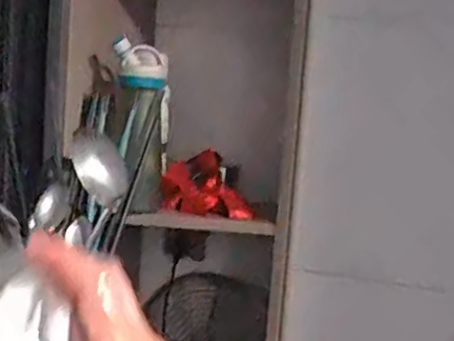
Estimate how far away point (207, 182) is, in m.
1.004
